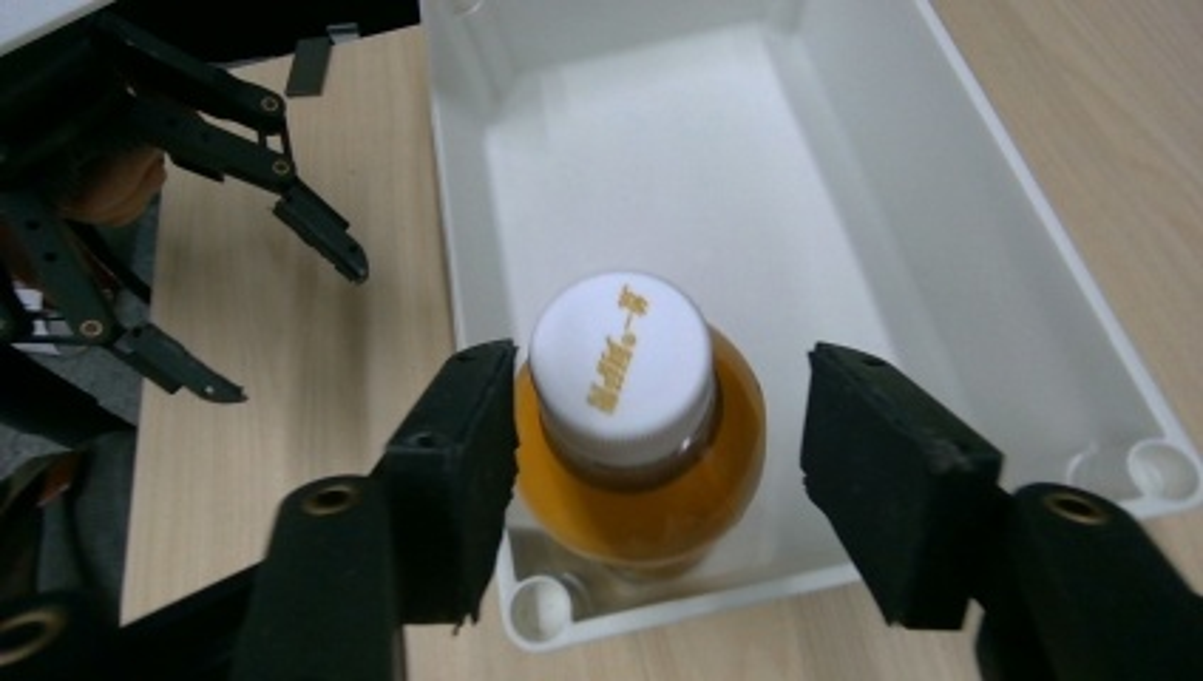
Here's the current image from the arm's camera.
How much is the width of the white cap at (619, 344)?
23 mm
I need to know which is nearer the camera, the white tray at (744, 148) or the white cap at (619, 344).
the white cap
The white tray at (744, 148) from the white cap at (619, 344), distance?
267 mm
